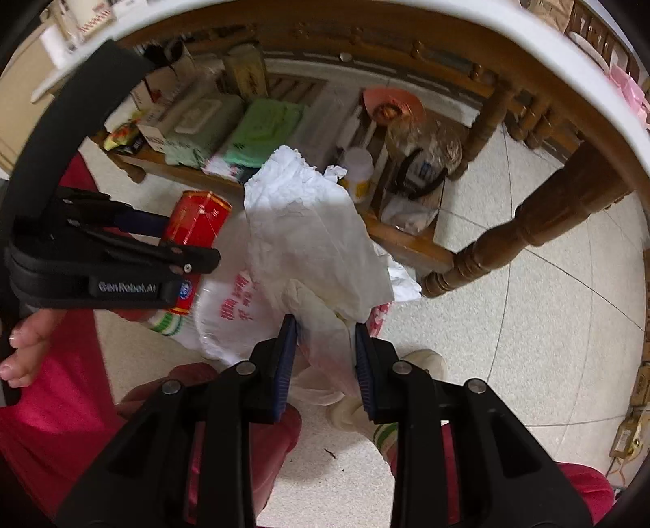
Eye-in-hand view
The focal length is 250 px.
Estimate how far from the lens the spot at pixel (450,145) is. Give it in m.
Approx. 0.387 metres.
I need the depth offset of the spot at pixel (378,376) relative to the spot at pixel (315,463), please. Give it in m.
Approx. -0.344 metres.
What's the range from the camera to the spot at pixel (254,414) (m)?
Approx. 0.062 metres.
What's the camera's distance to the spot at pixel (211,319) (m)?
Approx. 0.315 metres.
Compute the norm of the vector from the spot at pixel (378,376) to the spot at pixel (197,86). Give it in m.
Approx. 0.598 metres.
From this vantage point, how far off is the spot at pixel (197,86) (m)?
Approx. 0.390 metres.
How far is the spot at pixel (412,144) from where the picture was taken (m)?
Approx. 0.386 metres.
